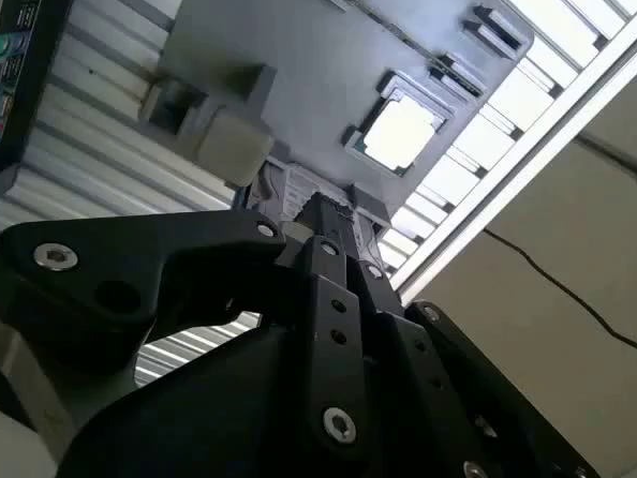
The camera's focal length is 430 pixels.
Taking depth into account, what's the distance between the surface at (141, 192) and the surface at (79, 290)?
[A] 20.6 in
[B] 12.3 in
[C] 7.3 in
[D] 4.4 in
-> B
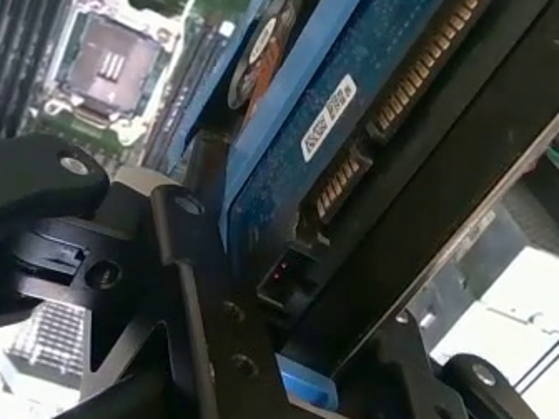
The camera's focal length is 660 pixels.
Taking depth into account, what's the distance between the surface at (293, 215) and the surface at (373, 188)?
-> 0.6 in
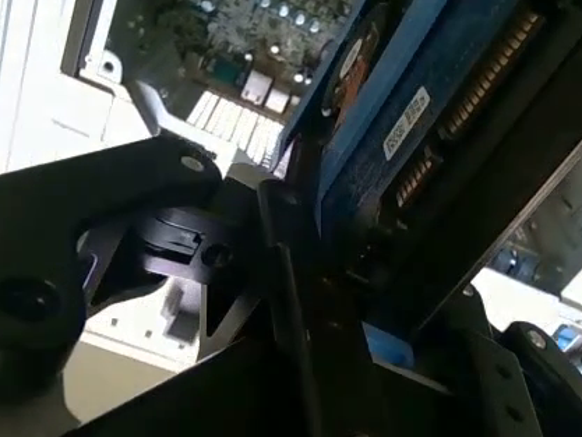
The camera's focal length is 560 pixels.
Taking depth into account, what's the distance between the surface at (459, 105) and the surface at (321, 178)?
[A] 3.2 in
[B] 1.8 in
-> B
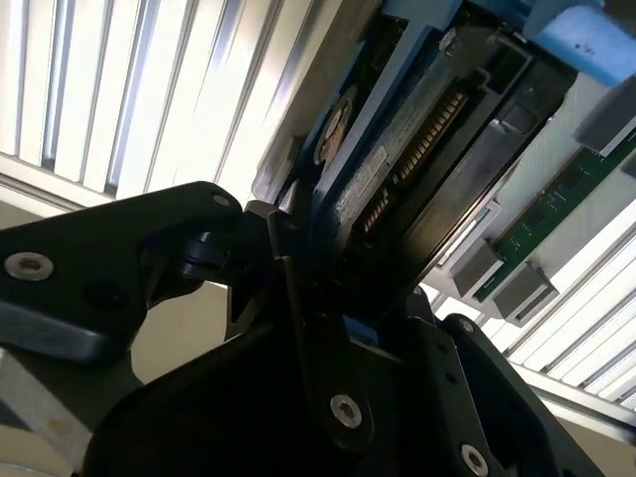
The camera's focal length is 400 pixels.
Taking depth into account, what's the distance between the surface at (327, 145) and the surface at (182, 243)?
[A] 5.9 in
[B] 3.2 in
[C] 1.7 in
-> B
